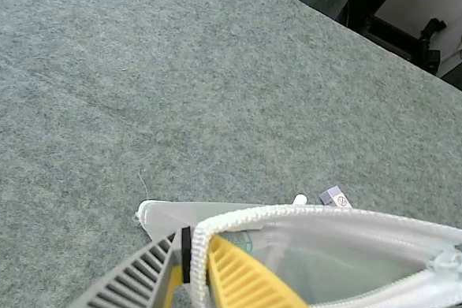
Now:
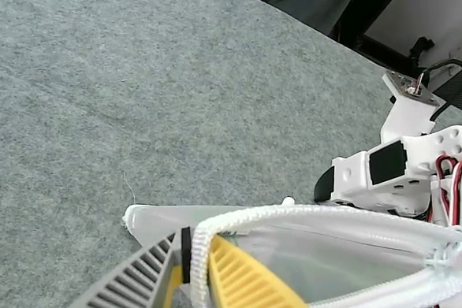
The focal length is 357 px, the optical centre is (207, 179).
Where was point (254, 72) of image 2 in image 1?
[258, 59]
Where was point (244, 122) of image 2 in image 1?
[247, 112]
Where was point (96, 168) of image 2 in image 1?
[97, 160]
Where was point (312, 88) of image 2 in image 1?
[318, 76]
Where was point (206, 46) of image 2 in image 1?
[210, 32]
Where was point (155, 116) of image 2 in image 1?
[157, 106]
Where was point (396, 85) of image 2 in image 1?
moved
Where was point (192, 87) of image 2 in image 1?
[195, 76]
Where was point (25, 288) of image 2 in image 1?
[27, 283]
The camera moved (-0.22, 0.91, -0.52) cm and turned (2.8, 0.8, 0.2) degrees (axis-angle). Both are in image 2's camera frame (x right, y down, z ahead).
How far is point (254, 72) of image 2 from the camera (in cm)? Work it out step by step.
Match in image 1: (258, 59)
Lens distortion: small
Without the rotation = (258, 59) rotated by (-2.8, -0.8, -0.2) degrees = (252, 78)
Shift in y = 78 - 72 = 6 px, too small to triangulate
Estimated depth ~ 42.0 cm
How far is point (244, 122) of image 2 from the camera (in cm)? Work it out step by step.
Match in image 1: (247, 112)
Lens distortion: small
Without the rotation = (247, 112) rotated by (-2.8, -0.8, -0.2) degrees = (241, 130)
Shift in y = 130 - 122 = 8 px, too small to triangulate
Estimated depth ~ 38.4 cm
